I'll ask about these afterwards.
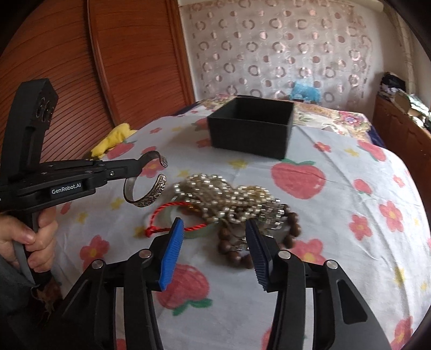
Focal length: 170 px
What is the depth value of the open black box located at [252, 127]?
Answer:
22.4 centimeters
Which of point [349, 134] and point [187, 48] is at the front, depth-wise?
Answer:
Point [349, 134]
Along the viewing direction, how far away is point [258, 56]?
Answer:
152.1 centimeters
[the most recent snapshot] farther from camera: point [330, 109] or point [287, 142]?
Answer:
Point [330, 109]
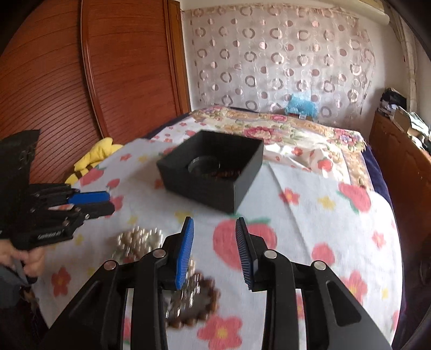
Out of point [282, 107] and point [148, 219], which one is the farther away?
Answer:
Point [282, 107]
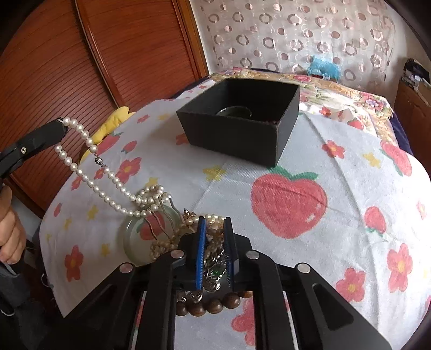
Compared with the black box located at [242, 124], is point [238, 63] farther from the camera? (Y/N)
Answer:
Y
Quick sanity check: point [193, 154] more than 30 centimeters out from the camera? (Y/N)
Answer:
N
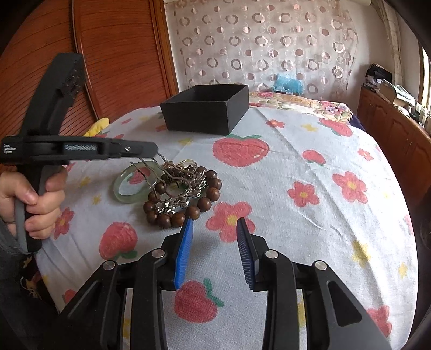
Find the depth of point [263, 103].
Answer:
110.7 centimeters
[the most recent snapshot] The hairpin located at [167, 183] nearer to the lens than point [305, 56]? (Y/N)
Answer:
Y
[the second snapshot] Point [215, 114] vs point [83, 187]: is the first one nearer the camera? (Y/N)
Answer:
N
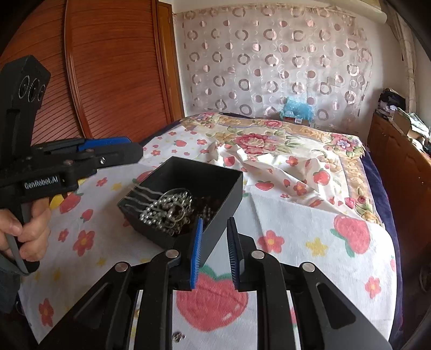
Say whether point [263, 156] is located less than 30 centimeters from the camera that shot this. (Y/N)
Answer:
N
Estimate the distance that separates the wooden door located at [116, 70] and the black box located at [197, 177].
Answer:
96.9 centimeters
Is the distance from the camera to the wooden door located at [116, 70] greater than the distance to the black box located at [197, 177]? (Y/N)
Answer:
Y
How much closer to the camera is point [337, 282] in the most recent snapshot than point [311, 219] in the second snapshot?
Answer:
6.9 centimeters
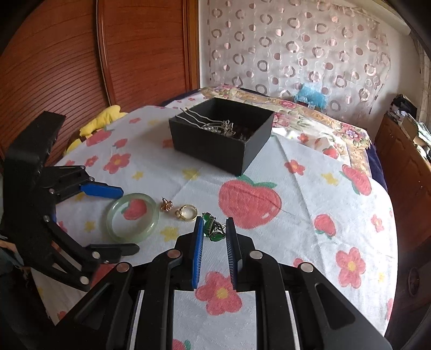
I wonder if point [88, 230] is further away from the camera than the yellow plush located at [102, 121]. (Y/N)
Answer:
N
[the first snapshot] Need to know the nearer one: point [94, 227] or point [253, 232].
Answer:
Point [253, 232]
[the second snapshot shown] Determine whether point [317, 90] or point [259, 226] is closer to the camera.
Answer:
Point [259, 226]
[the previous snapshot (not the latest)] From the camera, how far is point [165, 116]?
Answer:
123.7 centimeters
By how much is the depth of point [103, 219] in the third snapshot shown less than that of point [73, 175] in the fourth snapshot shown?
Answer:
6.3 centimeters
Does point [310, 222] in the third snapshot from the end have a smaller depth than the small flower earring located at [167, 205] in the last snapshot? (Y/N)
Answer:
Y
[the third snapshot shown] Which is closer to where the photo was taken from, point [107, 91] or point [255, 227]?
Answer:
Point [255, 227]
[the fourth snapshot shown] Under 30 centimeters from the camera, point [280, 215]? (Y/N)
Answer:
Y
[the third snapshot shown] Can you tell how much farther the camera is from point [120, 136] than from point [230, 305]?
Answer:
22.6 centimeters
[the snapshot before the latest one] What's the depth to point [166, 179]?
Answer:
27.0 centimeters
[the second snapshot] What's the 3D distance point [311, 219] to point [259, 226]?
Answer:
7.9 centimeters
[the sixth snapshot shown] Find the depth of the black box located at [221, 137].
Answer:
20.2 centimeters
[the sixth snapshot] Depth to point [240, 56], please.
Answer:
161.1 centimeters
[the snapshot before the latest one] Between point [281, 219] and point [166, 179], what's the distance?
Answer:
19.3 centimeters
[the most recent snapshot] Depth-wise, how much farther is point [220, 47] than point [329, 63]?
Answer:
48.5 centimeters
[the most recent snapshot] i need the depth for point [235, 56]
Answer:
163.7 centimeters
